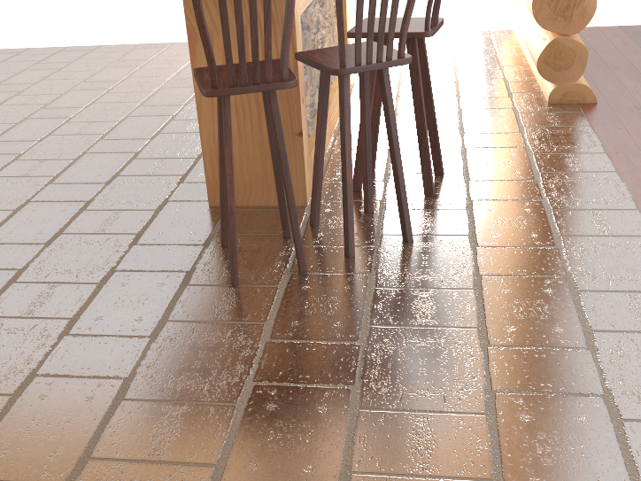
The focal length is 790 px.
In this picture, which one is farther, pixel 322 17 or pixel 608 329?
pixel 322 17

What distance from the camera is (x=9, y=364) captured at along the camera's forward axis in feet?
9.58

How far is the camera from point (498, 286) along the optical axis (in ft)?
10.7

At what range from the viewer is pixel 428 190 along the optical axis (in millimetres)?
4152

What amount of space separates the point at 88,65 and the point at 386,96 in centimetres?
499

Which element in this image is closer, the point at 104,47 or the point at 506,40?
the point at 506,40

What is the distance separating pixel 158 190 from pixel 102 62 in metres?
3.73

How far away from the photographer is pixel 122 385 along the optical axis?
2761mm

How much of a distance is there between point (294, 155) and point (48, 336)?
1562mm

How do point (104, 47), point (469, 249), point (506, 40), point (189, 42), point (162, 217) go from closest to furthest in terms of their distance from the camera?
1. point (469, 249)
2. point (189, 42)
3. point (162, 217)
4. point (506, 40)
5. point (104, 47)

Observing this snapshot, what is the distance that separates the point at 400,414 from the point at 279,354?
21.8 inches

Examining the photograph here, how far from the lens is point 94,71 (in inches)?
289

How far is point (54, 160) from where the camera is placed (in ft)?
16.5

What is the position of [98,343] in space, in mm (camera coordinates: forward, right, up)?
(3024, -863, -399)

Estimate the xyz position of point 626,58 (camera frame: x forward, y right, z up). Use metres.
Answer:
(6.58, 2.52, 1.50)

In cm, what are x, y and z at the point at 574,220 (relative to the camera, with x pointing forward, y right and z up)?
(380, 121, 10)

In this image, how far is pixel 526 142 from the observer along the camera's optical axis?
4847mm

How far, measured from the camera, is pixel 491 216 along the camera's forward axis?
12.8 ft

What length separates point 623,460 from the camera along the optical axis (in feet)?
7.55

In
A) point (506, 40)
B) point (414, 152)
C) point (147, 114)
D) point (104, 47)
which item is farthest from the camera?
point (104, 47)

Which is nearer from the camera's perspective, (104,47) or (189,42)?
(189,42)

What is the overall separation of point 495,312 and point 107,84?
482cm

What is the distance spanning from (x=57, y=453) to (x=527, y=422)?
148 cm
